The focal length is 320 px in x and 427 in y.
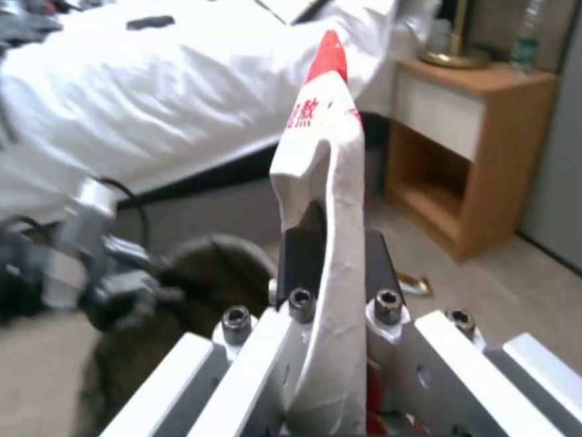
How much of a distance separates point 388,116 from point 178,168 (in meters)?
0.77

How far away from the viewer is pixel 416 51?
1144 millimetres

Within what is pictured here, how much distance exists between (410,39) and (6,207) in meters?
1.24

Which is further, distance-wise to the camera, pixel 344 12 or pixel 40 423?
pixel 344 12

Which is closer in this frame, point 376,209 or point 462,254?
point 462,254

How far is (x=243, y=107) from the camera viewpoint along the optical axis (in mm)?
918

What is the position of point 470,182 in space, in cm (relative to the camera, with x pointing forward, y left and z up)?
(94.8, -53.9, 8.0)

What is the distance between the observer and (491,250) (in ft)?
3.57

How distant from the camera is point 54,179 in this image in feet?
2.58

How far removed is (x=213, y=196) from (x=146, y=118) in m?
0.27

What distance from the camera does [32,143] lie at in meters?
0.74

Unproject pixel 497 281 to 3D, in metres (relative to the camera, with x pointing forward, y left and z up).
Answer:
(0.986, -0.649, -0.149)

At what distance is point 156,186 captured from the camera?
93.3 centimetres

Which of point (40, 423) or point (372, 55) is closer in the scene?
point (40, 423)

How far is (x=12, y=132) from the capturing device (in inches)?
28.21

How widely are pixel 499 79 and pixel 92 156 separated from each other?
1117 millimetres

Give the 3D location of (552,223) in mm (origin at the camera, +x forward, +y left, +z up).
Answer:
(1042, -873, -12)

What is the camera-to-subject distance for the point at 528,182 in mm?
1067

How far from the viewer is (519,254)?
1.07 meters

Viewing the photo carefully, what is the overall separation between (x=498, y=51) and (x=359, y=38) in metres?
0.52

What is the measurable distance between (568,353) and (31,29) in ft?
4.81

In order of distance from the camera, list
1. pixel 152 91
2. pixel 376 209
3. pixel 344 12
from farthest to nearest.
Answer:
pixel 376 209, pixel 344 12, pixel 152 91

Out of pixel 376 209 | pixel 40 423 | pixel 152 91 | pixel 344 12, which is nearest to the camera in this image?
pixel 40 423
